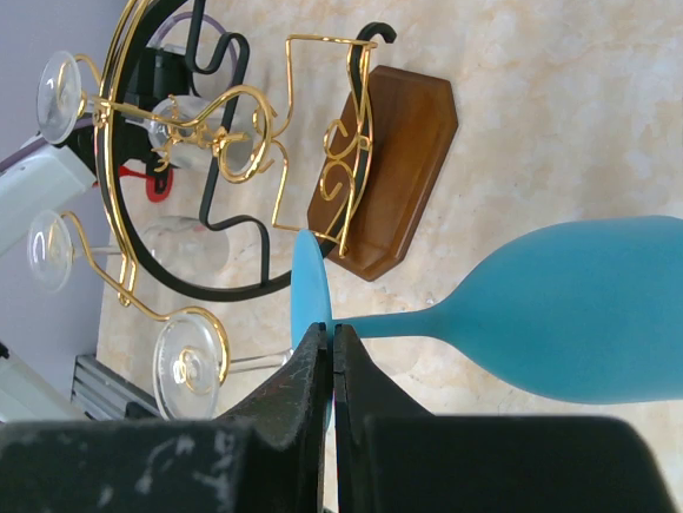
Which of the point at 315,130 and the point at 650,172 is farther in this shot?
the point at 315,130

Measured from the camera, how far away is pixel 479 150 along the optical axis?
436 mm

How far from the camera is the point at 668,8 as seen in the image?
35.1 cm

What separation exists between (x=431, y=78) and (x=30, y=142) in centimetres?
40.3

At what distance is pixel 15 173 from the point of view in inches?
17.10

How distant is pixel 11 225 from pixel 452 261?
16.89 inches

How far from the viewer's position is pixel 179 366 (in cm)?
27.0

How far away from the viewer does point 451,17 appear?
0.459 m

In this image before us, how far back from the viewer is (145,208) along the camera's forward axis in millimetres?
778

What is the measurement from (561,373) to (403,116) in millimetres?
368

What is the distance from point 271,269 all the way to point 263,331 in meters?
0.082

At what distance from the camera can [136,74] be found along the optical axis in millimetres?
496

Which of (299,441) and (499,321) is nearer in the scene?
(299,441)

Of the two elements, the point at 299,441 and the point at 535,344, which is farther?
the point at 535,344

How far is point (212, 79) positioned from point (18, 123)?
0.359 meters

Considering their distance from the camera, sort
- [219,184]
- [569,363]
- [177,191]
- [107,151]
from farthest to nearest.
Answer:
1. [177,191]
2. [219,184]
3. [107,151]
4. [569,363]

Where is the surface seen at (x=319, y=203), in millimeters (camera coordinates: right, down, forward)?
(-25, -61, 536)

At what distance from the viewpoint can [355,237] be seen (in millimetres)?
500

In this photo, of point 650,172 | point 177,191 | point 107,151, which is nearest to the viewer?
point 107,151

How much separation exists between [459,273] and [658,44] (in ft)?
0.789

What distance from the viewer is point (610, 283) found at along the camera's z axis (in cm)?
14.0

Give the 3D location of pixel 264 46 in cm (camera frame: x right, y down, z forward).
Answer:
(-10.3, -28.0, 62.0)

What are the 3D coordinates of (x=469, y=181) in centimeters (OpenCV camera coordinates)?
(12.2, -7.2, 44.1)
